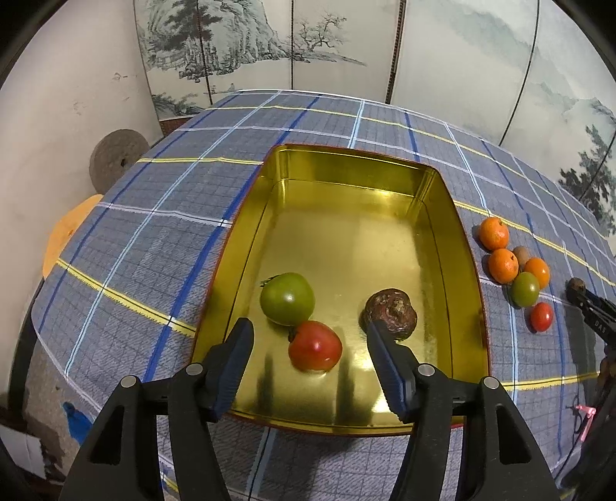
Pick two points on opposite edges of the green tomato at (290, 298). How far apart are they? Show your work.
Real size ~ 3.5 cm
Endpoints: (262, 311), (312, 289)
Size in pixels = sqrt((312 - 262)**2 + (311 - 289)**2) = 55 px
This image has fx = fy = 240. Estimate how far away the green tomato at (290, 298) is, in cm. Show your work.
Depth = focal length * real size / size in pixels = 240 * 3.5 / 55 = 15.3 cm
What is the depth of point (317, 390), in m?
0.142
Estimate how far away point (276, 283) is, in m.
0.150
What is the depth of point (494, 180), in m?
0.304
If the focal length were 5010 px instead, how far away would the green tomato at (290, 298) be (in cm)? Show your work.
Depth = focal length * real size / size in pixels = 5010 * 3.5 / 55 = 318.8 cm
